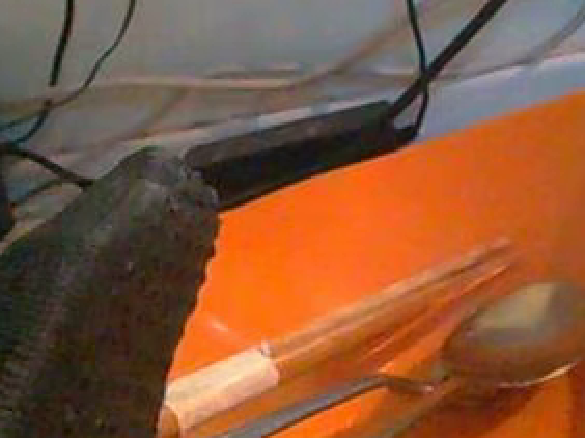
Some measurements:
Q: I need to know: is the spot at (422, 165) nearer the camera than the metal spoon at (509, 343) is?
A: No
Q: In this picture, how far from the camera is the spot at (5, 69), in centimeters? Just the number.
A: 58.5
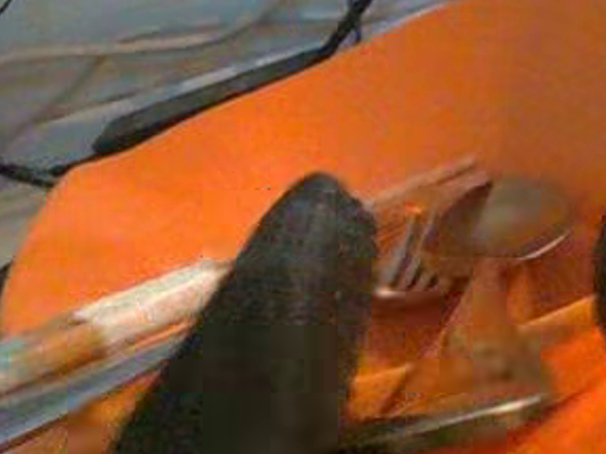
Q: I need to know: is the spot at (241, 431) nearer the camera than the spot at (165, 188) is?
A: Yes
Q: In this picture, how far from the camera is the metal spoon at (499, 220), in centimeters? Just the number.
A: 23.8
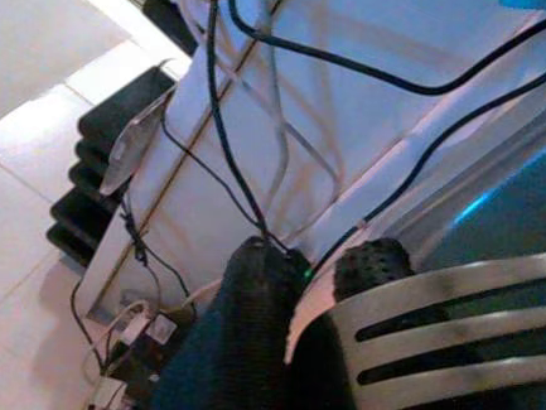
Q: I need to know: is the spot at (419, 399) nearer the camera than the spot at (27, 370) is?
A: Yes
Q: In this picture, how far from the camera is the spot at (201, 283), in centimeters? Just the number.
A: 73.8
